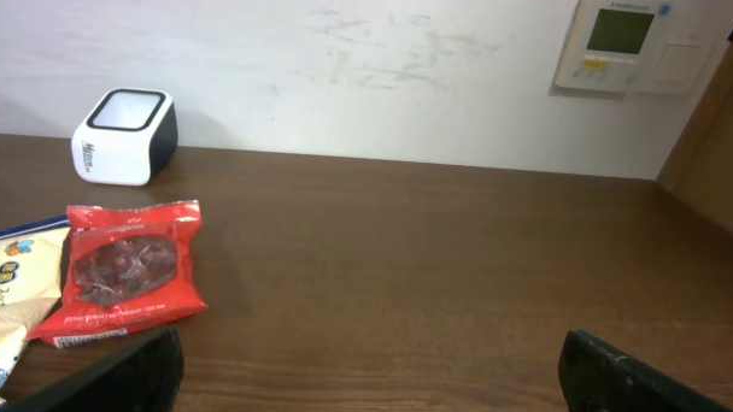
Verify: point (641,154) has smaller depth from the camera than point (463,346). Answer: no
From this vantage point, how far off is point (463,296)? Answer: The distance from the camera to point (463,296) is 14.4 in.
Estimate the distance that separates point (463,346) and point (641,154). Answer: Measured point to point, point (463,346) and point (641,154) are 22.6 in apart.
From the camera, how far is point (527,353)? Answer: In this image, the depth of point (527,353) is roughly 12.3 in.
Point (688,237) — depth? Answer: From the lens, point (688,237) is about 20.2 in away.
